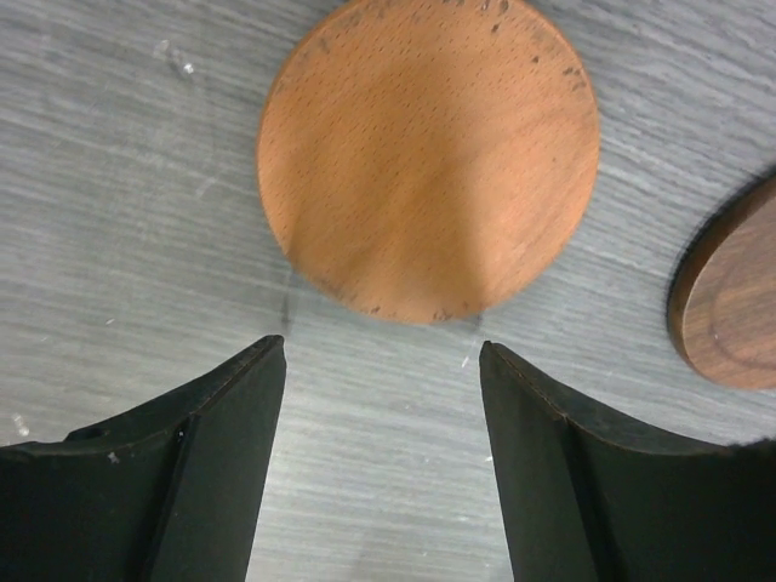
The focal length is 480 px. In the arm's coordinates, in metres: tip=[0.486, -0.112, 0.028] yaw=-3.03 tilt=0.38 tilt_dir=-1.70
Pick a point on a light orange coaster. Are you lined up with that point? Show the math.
Light orange coaster: at (427, 148)
Where the gripper would land: (379, 331)
Error right in the picture ≈ 0.011 m
Error up in the picture ≈ 0.062 m
Picture right, in the arm's axes = (cos(yaw), sin(yaw)) = (cos(-3.03), sin(-3.03)) = (-0.994, -0.111)
Picture up, in the arm's axes = (-sin(yaw), cos(yaw)) = (0.111, -0.994)
Move = error right × picture right + error up × picture up = 0.011 × (-0.994, -0.111) + 0.062 × (0.111, -0.994) = (-0.004, -0.063) m
Target = tip + move = (0.486, -0.112) + (-0.004, -0.063) = (0.482, -0.175) m
Distance to move = √((-0.004)² + (-0.063)²) = 0.063 m
Lined up (within 0.02 m)? 0.063 ≥ 0.02, so no
